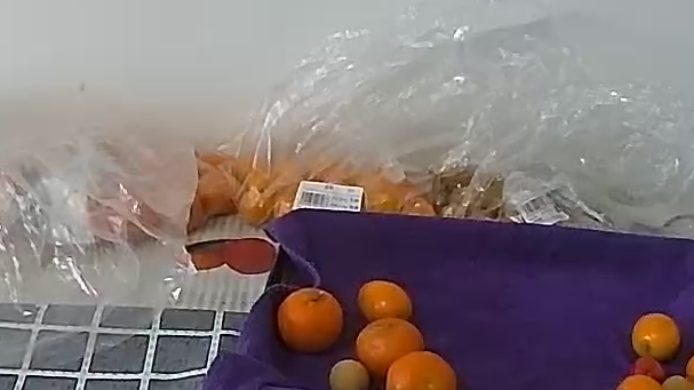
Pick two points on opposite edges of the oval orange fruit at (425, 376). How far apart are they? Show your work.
Actual size: about 4.0 cm
Opposite edges: (385, 376), (455, 376)
Apparent size = 455 - 385 = 70 px
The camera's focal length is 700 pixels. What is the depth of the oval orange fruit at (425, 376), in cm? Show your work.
Depth = focal length * actual size / apparent size = 700 * 4.0 / 70 = 40.0 cm
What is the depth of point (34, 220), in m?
0.480
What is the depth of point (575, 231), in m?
0.530
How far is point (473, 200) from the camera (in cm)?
57.1
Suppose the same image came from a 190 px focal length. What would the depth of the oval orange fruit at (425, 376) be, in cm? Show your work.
Depth = focal length * actual size / apparent size = 190 * 4.0 / 70 = 10.9 cm
